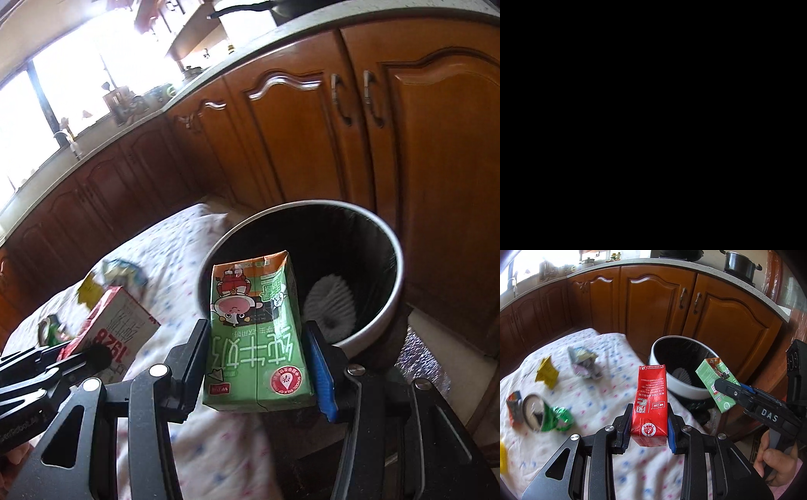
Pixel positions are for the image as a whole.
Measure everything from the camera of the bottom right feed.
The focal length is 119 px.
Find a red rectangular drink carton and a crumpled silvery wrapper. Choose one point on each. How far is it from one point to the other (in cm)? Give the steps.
Red rectangular drink carton: pixel (650, 404), depth: about 10.2 cm
Crumpled silvery wrapper: pixel (584, 363), depth: about 20.0 cm
Difference in the image plane: about 13.1 cm
Depth difference = 20.0 - 10.2 = 9.8 cm
Total distance = sqrt(difference in the image plane^2 + depth difference^2) = sqrt(13.1^2 + 9.8^2) = 16.4 cm
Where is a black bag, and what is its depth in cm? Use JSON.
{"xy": [671, 354], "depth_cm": 35.5}
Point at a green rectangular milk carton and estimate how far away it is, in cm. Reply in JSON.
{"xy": [707, 374], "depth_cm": 17.1}
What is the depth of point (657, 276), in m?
0.428
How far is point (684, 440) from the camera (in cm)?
6.9
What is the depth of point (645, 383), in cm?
12.0
